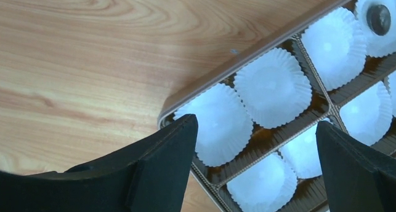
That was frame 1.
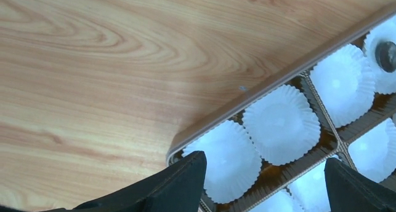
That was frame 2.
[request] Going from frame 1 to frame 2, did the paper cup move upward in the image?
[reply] no
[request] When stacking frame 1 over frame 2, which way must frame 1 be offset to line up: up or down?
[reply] down
